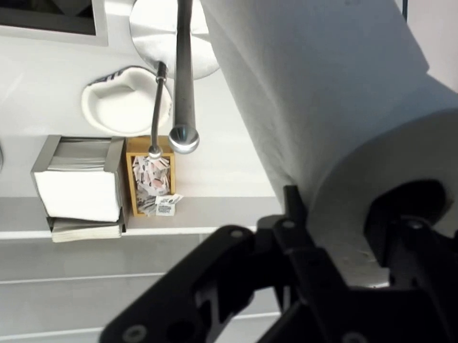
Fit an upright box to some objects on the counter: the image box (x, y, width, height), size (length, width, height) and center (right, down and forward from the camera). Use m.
metal napkin dispenser: [31, 135, 99, 99], [0.167, 0.154, 0.107], [-0.279, 0.013, 0.721] m

